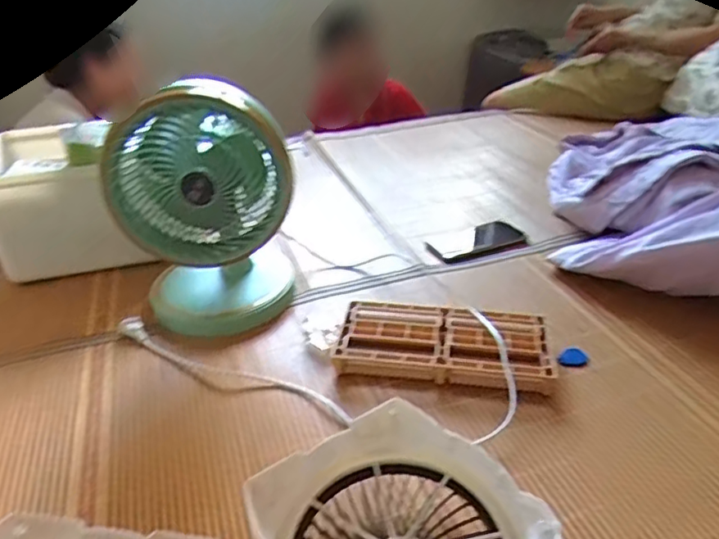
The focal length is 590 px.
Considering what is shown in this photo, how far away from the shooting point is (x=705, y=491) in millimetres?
573

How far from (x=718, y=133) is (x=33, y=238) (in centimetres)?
111.9

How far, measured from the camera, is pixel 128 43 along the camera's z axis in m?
1.772

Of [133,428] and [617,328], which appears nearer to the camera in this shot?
[133,428]

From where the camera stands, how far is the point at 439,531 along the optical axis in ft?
1.780

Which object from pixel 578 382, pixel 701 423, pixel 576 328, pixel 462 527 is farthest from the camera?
pixel 576 328

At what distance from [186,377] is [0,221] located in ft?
1.409

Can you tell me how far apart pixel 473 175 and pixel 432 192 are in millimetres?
168

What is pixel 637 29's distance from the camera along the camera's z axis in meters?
1.662

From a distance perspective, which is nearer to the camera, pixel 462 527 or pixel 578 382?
pixel 462 527

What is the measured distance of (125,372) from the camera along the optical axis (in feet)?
2.477

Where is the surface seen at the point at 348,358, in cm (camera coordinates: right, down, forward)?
(-1.4, 10.9, 72.0)

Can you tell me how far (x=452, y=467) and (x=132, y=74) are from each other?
1575mm

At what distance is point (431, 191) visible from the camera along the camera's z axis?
3.874 feet

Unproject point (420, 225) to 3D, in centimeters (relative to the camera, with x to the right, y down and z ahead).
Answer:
(12.4, -8.9, 119.8)

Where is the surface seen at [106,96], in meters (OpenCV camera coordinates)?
(-0.749, -0.512, 1.738)

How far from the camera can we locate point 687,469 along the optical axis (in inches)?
23.51

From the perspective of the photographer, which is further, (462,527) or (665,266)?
(665,266)

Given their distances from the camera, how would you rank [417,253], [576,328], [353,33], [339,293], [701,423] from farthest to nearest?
[353,33]
[417,253]
[339,293]
[576,328]
[701,423]

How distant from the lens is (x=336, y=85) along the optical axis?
1793mm

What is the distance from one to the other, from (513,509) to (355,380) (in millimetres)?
267

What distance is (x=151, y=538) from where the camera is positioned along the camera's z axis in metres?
0.476

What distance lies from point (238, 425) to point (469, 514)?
277mm
